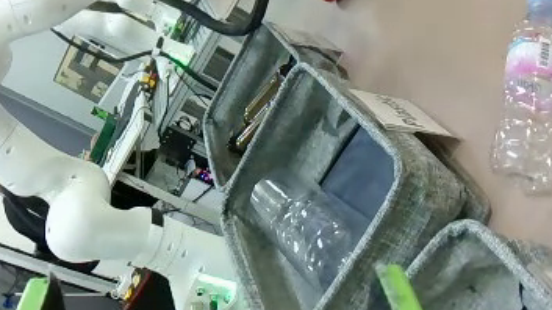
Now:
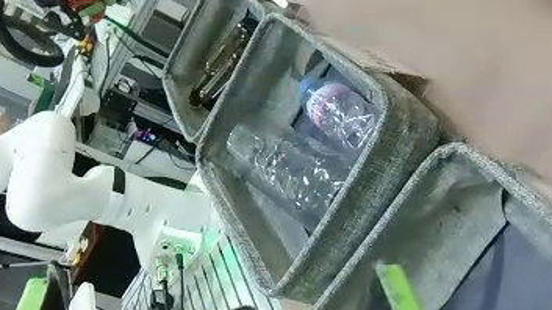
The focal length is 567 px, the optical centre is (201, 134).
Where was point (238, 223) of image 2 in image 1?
[253, 283]
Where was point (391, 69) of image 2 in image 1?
[418, 128]
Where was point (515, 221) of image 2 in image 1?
[531, 307]
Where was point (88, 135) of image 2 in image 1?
[147, 171]
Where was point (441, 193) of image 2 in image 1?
[453, 272]
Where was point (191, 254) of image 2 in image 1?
[226, 302]
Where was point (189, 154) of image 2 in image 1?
hidden
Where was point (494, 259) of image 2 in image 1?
out of view
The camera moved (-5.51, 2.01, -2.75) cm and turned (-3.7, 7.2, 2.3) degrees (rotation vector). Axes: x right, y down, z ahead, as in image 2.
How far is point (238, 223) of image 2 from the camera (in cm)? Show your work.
Match in image 1: (253, 283)
Lens distortion: small
With the camera's turn undone = (253, 283) rotated by (3.7, -7.2, -2.3) degrees = (186, 243)
Disparity in x = 186 − 238 = -52 px
Pixels from centre = 186 − 201 = -15 px
Depth = (focal length × move right − pixels from centre × move ahead) / disparity = (567 × (-5.51) − (-15) × (-2.75)) / (-52) = (-3124.17 − 41.25) / (-52) = -3165.42 / (-52) = 60.9 cm
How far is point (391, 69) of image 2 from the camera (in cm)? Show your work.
Match in image 1: (418, 128)
Lens distortion: too large to triangulate
Depth by eye ≈ 53.3 cm
